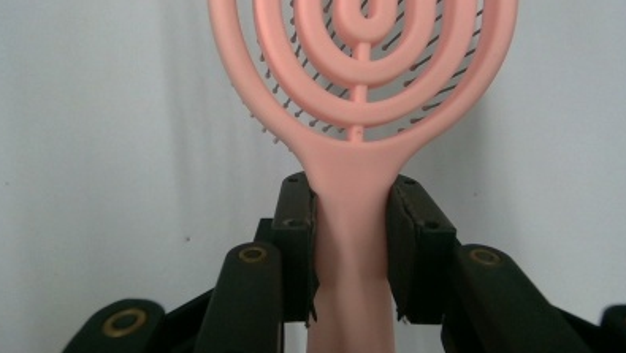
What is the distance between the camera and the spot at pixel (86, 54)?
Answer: 148 mm.
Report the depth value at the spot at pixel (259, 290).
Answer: 59 mm.
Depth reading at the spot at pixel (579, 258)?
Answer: 171 mm.
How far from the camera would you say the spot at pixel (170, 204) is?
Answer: 151 mm.
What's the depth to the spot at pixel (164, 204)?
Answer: 151 mm.
